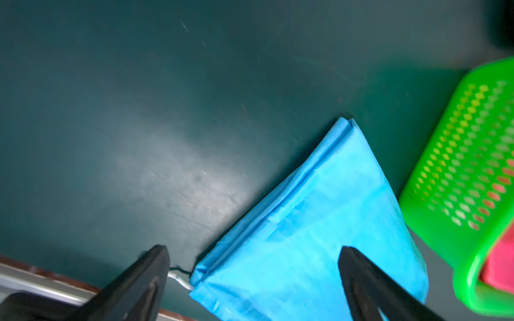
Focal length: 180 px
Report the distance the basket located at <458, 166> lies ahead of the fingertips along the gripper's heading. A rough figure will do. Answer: 0.10 meters.
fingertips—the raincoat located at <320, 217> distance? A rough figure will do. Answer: 0.13 meters.
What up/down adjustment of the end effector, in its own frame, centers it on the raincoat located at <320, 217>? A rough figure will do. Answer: 0.06 meters down.
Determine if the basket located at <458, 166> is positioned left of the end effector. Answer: Nope.
